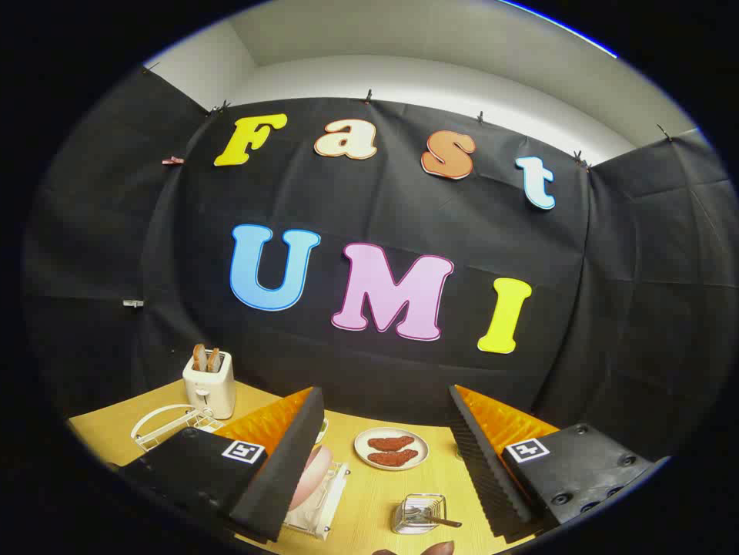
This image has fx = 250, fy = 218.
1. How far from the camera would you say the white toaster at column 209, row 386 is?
Somewhere near 47.1 cm.
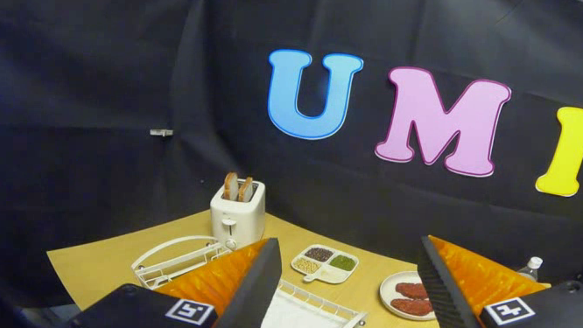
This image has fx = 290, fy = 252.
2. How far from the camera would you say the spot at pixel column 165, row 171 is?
Somewhere near 120.7 cm.
